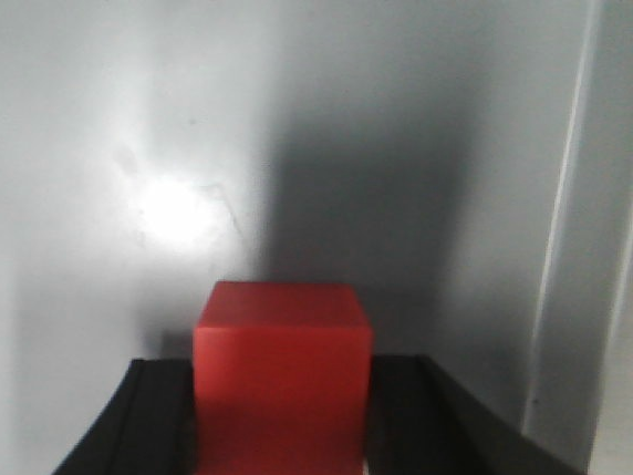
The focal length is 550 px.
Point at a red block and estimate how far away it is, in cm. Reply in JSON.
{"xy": [282, 351], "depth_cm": 10.3}
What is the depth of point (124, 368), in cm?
14.4
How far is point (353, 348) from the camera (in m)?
0.103
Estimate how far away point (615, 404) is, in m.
0.142
